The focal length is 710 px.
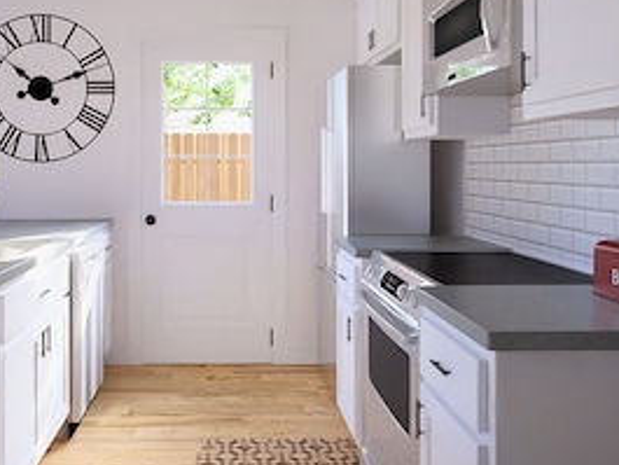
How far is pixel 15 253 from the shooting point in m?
2.76

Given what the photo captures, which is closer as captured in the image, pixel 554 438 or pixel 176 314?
pixel 554 438

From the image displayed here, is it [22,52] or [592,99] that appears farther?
[22,52]

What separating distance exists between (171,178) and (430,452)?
2.79 m

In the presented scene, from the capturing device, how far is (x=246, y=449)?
3.04 metres

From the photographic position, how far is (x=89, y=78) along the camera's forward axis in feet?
13.4

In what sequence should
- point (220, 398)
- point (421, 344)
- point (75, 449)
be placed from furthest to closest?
point (220, 398), point (75, 449), point (421, 344)

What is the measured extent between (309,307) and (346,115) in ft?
4.83

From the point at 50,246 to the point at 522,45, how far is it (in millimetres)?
1866

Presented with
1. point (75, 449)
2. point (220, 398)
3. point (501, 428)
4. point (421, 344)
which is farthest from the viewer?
point (220, 398)

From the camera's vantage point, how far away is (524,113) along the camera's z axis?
1.96m

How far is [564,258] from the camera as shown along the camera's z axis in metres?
2.45

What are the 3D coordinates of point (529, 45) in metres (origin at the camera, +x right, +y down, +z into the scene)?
(0.55, -0.48, 1.86)

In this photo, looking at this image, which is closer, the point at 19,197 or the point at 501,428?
the point at 501,428

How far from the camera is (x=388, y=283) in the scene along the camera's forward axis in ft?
7.57

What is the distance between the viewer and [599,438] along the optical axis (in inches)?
58.8

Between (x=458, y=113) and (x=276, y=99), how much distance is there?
1973 mm

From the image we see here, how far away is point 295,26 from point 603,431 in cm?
326

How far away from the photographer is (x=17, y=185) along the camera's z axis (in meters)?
4.10

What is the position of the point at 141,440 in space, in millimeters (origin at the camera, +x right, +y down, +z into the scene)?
(-752, 914, 3110)

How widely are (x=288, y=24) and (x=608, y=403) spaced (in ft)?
10.6

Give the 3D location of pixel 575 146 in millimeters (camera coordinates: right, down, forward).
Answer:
(836, -280, 2360)

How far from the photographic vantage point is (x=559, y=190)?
248cm
